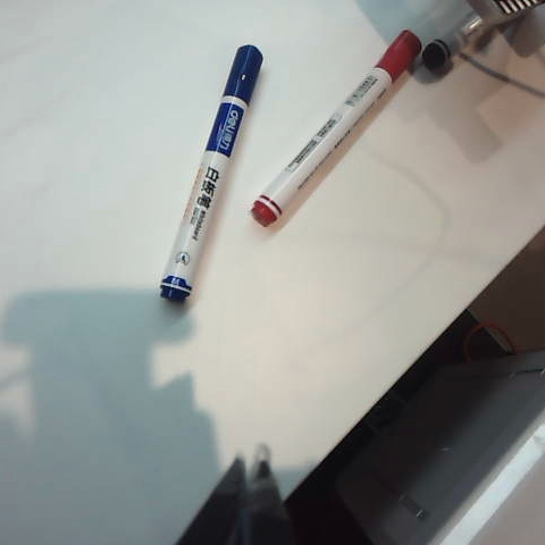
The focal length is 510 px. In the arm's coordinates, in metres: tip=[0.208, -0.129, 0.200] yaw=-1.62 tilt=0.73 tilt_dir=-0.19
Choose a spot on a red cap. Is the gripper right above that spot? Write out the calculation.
Red cap: pixel (399, 56)
Going straight down, the gripper lands at: (234, 418)
Offset right in the image ≈ 0.083 m
Offset up in the image ≈ 0.205 m
Image right, in the arm's axes = (cos(yaw), sin(yaw)) = (cos(-1.62), sin(-1.62)) = (-0.049, -0.999)
Image up, in the arm's axes = (-sin(yaw), cos(yaw)) = (0.999, -0.049)
Move = offset right × image right + offset up × image up = 0.083 × (-0.049, -0.999) + 0.205 × (0.999, -0.049) = (0.201, -0.093) m
Target = tip + move = (0.208, -0.129) + (0.201, -0.093) = (0.409, -0.222) m
Length of the move = √(0.201² + (-0.093)²) = 0.221 m
Lined up (within 0.02 m)? 0.221 ≥ 0.02, so no
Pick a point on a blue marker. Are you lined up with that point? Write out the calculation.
Blue marker: pixel (177, 284)
Going straight down, the gripper lands at: (234, 418)
Offset right in the image ≈ -0.032 m
Offset up in the image ≈ 0.064 m
Image right, in the arm's axes = (cos(yaw), sin(yaw)) = (cos(-1.62), sin(-1.62)) = (-0.049, -0.999)
Image up, in the arm's axes = (-sin(yaw), cos(yaw)) = (0.999, -0.049)
Move = offset right × image right + offset up × image up = -0.032 × (-0.049, -0.999) + 0.064 × (0.999, -0.049) = (0.066, 0.029) m
Target = tip + move = (0.208, -0.129) + (0.066, 0.029) = (0.274, -0.100) m
Length of the move = √(0.066² + 0.029²) = 0.072 m
Lined up (within 0.02 m)? 0.072 ≥ 0.02, so no
